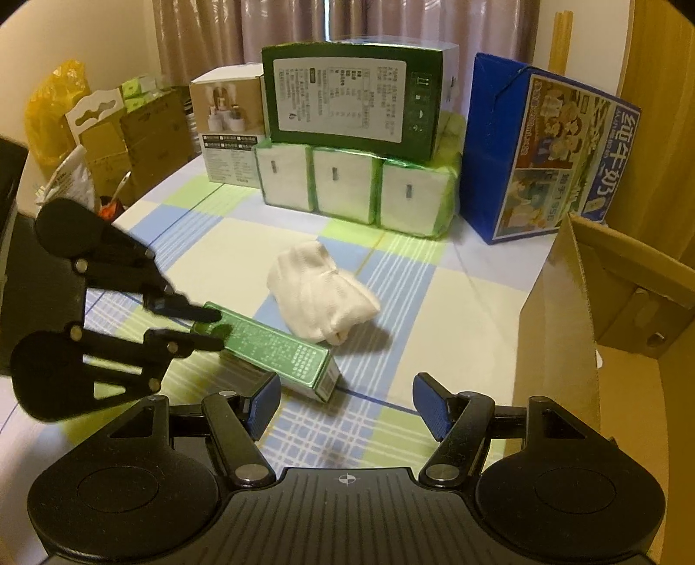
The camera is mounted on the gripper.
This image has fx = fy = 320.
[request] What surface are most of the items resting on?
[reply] They rest on a table covered with a checked cloth in white, blue and green.
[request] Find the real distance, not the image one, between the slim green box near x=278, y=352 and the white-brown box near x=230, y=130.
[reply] 357mm.
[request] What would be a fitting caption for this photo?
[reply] Two black robot grippers work at a table crowded with boxes and packets.
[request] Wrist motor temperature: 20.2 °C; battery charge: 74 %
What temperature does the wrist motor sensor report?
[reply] 20.2 °C
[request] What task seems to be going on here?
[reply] Robot grippers seem to be handling items on a table, possibly to pack them into a cardboard box.
